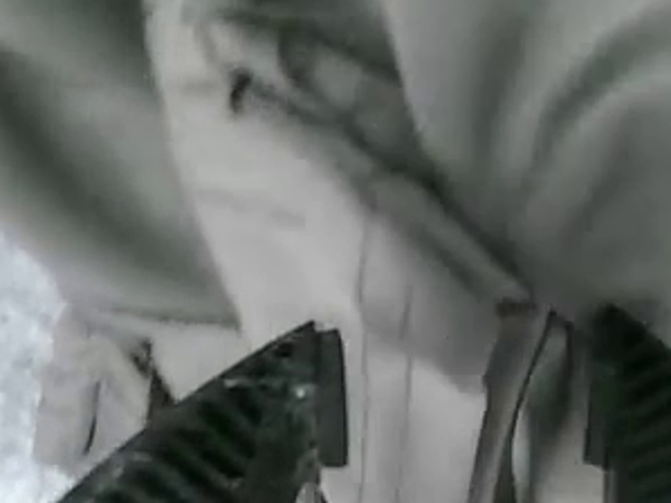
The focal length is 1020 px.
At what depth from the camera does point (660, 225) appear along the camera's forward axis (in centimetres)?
12.4

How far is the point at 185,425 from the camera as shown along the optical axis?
11.1 cm

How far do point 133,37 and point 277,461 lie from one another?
55 millimetres

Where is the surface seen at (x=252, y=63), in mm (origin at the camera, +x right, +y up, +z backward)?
(-10, 22, -121)

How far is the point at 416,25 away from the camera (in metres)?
0.113

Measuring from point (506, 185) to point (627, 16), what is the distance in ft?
0.083

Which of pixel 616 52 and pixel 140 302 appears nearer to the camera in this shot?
pixel 616 52

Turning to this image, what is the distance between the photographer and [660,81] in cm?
11.3

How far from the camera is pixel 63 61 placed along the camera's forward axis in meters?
0.131

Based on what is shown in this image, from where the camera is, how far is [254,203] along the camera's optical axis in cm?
12.9

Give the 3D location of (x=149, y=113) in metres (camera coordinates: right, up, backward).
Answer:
(-0.024, 0.018, -0.134)

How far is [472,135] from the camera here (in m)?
0.121

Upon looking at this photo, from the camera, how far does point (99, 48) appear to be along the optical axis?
0.129 metres

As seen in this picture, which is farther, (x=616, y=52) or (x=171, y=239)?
(x=171, y=239)

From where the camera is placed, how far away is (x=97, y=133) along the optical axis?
0.139m

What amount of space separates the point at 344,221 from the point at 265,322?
0.82 inches

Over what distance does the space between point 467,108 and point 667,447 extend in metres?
0.044

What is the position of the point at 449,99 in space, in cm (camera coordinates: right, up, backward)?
(1.3, 1.8, -11.8)

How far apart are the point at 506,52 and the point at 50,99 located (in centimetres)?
6.1
